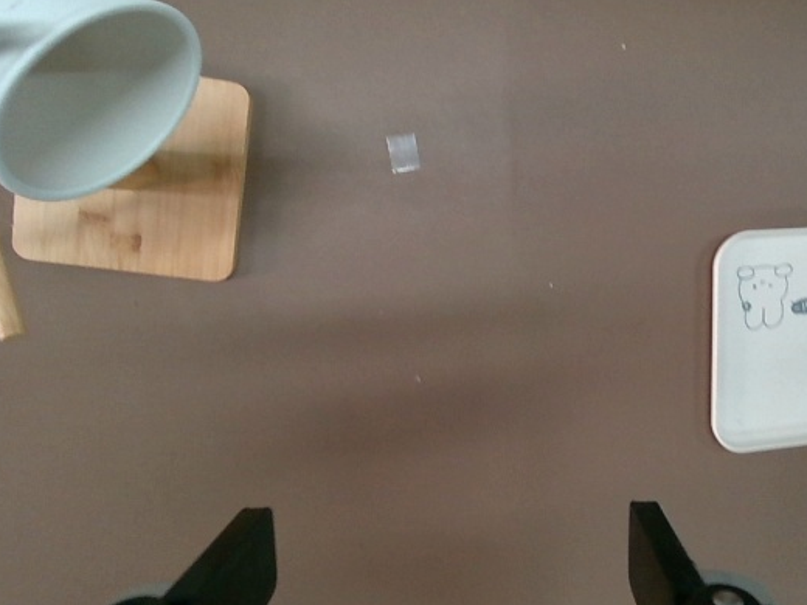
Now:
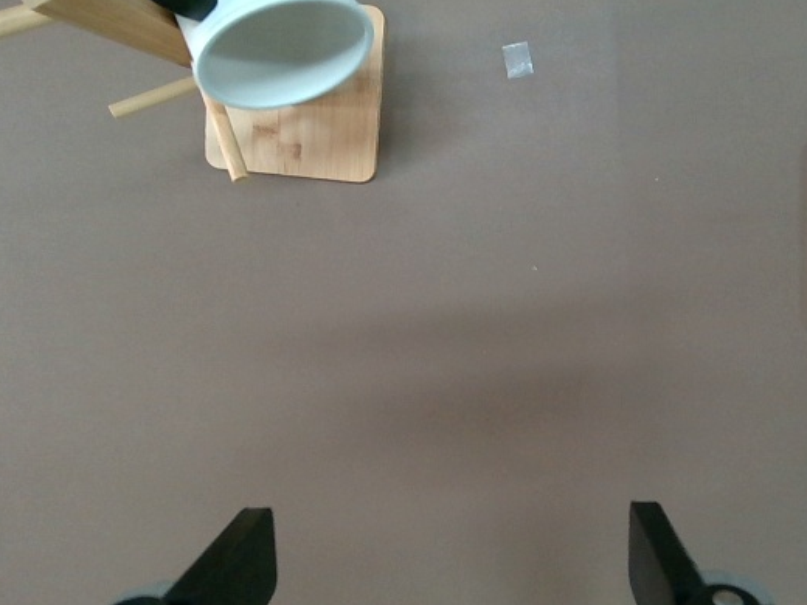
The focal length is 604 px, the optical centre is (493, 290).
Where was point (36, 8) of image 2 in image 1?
out of view
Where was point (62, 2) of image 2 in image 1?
out of view
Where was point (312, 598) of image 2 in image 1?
out of view
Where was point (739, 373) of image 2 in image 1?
[634, 487]
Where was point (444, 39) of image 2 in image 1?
[320, 125]
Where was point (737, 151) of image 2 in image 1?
[634, 258]
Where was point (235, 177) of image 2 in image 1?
[4, 334]
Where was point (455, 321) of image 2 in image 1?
[326, 439]
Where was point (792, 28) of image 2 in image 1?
[687, 137]
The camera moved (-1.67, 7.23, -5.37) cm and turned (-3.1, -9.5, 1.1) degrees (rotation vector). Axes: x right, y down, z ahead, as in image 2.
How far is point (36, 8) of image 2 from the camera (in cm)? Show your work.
Match in image 1: out of view, so can't triangulate
Depth by eye ≈ 24.0 cm
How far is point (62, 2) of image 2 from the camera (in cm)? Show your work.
Match in image 1: out of view, so can't triangulate
Depth by eye ≈ 24.3 cm
